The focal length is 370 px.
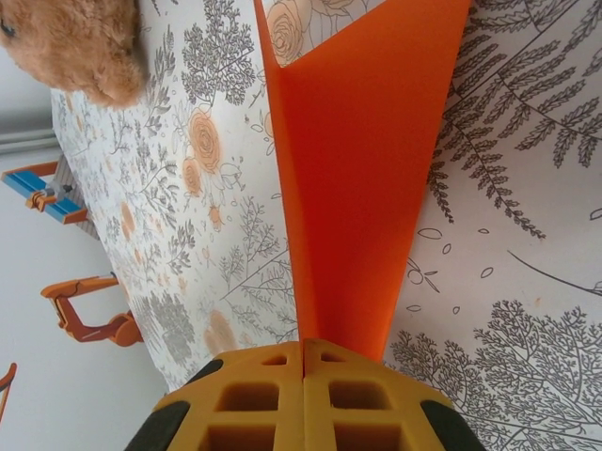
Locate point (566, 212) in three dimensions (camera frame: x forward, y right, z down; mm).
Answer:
(102, 74, -3)

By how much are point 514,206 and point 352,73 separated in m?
0.068

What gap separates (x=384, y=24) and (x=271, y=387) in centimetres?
11.1

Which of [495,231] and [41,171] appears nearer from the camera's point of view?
[495,231]

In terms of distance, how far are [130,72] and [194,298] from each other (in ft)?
0.679

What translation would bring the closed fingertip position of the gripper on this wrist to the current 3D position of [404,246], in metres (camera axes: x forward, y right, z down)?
(0.050, 0.039, -0.026)

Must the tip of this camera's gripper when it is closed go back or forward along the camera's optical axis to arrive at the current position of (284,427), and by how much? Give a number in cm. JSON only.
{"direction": "back", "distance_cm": 3.6}

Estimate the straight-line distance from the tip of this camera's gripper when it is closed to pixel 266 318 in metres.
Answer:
0.169

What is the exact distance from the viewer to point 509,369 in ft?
0.426

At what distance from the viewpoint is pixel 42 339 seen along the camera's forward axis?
61.5cm

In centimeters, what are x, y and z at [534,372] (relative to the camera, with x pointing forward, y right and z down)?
(12.3, 7.8, 5.0)

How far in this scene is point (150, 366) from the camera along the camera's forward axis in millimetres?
676

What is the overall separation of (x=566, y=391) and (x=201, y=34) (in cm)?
23.6

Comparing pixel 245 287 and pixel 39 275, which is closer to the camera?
pixel 245 287

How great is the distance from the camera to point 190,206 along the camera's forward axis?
0.299m

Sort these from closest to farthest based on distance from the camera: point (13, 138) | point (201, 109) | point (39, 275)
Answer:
point (201, 109) → point (39, 275) → point (13, 138)

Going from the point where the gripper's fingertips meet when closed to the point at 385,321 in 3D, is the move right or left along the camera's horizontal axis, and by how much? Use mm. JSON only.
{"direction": "right", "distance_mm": 34}

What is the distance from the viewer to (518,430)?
0.134 meters

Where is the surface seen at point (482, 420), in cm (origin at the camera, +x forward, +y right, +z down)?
(14.5, 7.1, 7.7)

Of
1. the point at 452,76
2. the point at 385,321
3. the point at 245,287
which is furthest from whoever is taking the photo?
the point at 245,287

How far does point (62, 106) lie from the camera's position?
55.8cm

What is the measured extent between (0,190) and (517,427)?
0.832 m

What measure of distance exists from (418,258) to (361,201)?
32mm

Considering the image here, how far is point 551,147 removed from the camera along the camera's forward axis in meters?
0.100

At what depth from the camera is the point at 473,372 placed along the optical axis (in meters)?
0.142

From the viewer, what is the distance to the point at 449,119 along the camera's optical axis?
0.393 ft

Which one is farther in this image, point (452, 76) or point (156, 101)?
point (156, 101)
